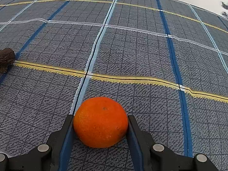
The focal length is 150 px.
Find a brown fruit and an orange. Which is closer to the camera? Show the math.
Brown fruit: pixel (1, 61), depth: about 14.8 cm
Orange: pixel (100, 125), depth: about 9.5 cm
Depths: 9.5 < 14.8
Closer to the camera: orange
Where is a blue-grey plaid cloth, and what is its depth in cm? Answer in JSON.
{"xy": [150, 67], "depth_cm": 16.9}
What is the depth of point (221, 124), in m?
0.118
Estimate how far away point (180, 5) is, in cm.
32.0
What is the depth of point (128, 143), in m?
0.098
